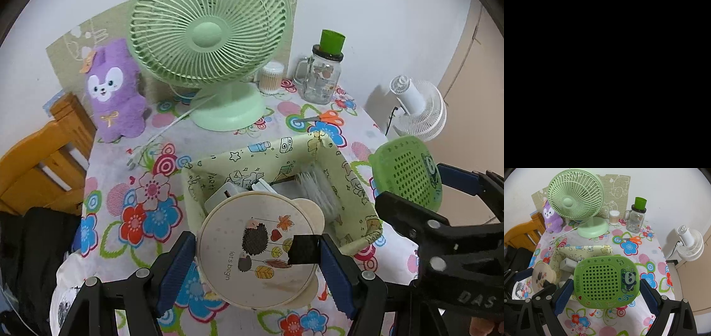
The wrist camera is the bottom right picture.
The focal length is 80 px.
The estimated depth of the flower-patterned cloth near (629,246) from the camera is 38 cm.
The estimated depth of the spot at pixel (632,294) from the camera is 10 cm.
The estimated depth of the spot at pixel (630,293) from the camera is 10 cm.
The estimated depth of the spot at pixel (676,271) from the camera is 103 cm.
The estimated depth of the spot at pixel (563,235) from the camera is 42 cm.
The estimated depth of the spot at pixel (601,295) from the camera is 10 cm.
